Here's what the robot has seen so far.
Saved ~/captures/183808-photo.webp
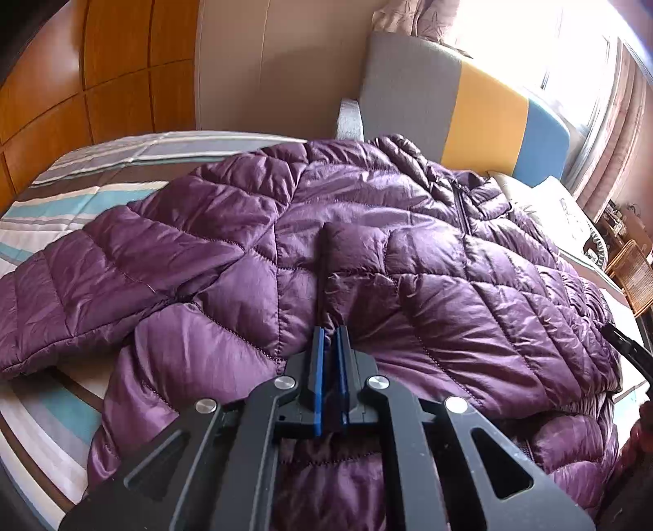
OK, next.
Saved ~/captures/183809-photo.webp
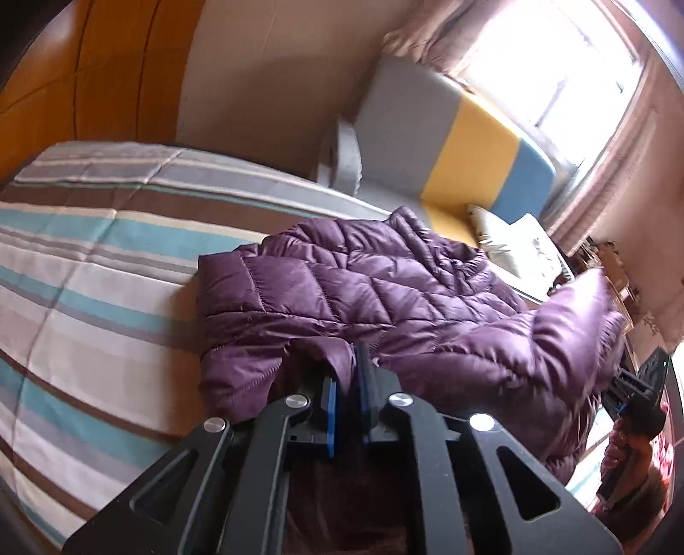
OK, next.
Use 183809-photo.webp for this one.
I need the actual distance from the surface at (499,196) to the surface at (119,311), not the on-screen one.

Approximately 1344mm.

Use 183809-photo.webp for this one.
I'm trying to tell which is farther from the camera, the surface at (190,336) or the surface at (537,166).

The surface at (537,166).

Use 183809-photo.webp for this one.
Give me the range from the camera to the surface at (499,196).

Approximately 1023mm.

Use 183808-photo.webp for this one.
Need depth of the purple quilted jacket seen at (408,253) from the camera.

Approximately 149mm.

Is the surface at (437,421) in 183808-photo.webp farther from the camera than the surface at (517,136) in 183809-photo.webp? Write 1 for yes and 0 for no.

0

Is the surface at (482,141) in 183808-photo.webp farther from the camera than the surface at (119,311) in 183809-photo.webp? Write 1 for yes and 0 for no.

1

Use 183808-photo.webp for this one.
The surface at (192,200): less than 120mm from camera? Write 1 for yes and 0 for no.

0

